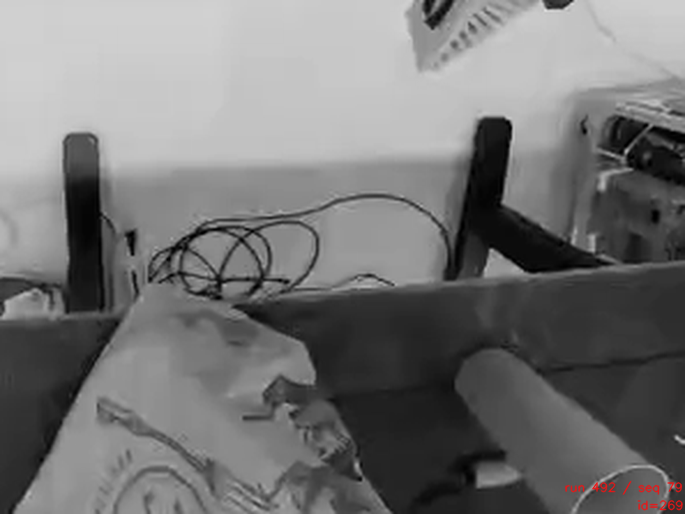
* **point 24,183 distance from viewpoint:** 95.3 cm
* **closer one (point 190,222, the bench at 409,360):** the bench at 409,360
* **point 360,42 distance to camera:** 109.1 cm
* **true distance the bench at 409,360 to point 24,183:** 78.7 cm
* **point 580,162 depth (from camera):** 142.3 cm
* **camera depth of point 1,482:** 50.1 cm
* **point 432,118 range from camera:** 123.5 cm
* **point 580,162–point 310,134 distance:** 64.9 cm
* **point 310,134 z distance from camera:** 114.3 cm
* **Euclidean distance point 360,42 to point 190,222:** 50.3 cm
